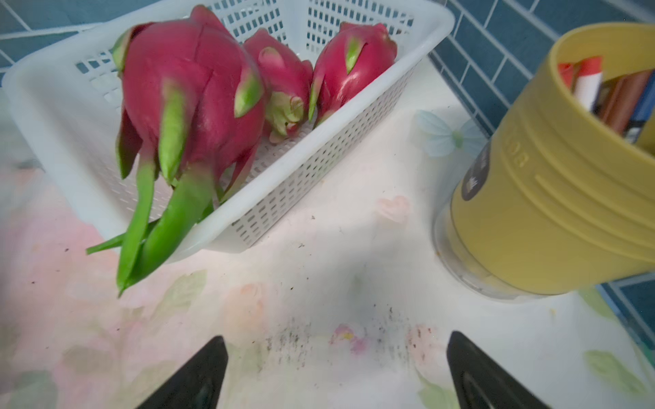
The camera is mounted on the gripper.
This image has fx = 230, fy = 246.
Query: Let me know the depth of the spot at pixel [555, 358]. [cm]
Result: Looks like 18.9 centimeters.
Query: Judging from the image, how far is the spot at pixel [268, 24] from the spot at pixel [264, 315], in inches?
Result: It comes to 13.8 inches.
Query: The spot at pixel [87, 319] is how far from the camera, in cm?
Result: It's 20.8 centimeters away.
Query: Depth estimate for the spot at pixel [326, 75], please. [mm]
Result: Somewhere near 244 millimeters.
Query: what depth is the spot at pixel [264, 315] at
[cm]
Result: Somewhere near 20.8 centimeters.
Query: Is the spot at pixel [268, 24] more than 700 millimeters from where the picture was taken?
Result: No
